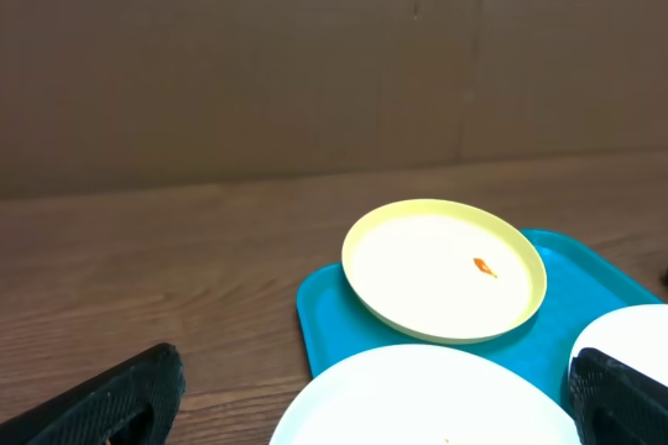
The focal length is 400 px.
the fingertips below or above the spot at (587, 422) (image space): above
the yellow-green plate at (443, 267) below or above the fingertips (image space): above
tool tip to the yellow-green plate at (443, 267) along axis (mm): 260
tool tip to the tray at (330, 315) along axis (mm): 205
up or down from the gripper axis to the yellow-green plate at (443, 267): down
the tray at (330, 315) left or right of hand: left
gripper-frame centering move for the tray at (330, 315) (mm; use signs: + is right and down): -39, 151
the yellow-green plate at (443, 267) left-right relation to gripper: right
